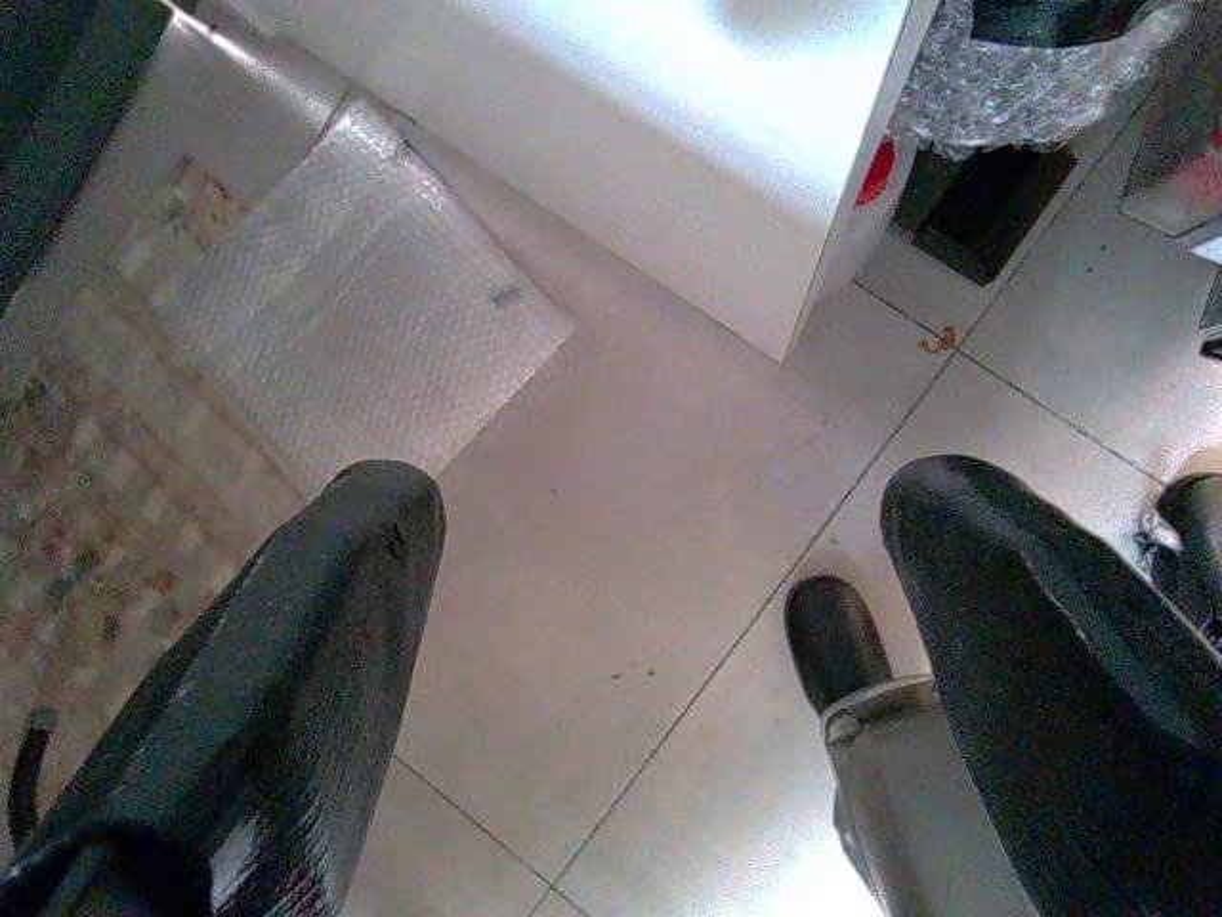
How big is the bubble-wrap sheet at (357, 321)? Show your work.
Physical span ~ 29.2 cm
Opposite edges: (249, 427), (471, 212)
Span in the image = sqrt((471 - 249)**2 + (427 - 212)**2) = 309 px
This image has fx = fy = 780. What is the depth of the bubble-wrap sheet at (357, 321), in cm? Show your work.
Depth = focal length * physical span / span in the image = 780 * 29.2 / 309 = 73.7 cm
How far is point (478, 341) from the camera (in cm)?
68.8
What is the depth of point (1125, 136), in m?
0.595
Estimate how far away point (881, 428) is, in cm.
63.0
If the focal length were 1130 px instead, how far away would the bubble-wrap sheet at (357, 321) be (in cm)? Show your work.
Depth = focal length * physical span / span in the image = 1130 * 29.2 / 309 = 106.8 cm
